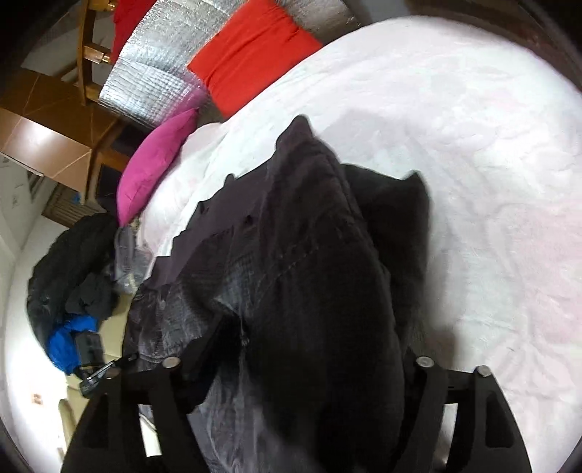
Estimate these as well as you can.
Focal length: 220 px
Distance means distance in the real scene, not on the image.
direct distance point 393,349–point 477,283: 79 mm
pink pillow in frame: yes
